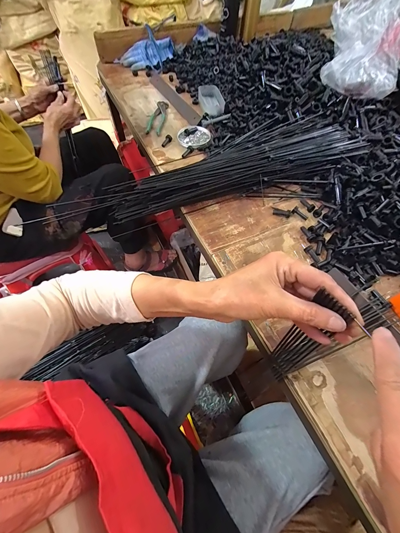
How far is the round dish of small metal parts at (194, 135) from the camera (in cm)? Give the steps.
Opposite edges: (177, 137), (211, 137)
Physical size across the line of sight ≈ 9.7 cm
Size in the image = 211 − 177 = 34 px
Focal length ≈ 240 px
Distance from the camera = focal length × physical size ÷ size in the image = 240 × 9.7 ÷ 34 = 68.5 cm
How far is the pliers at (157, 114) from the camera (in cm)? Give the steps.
Opposite edges: (161, 100), (147, 134)
Physical size across the line of sight ≈ 10.8 cm
Size in the image = √((161 − 147)² + (134 − 100)²) = 37 px
Distance from the camera = focal length × physical size ÷ size in the image = 240 × 10.8 ÷ 37 = 70.1 cm
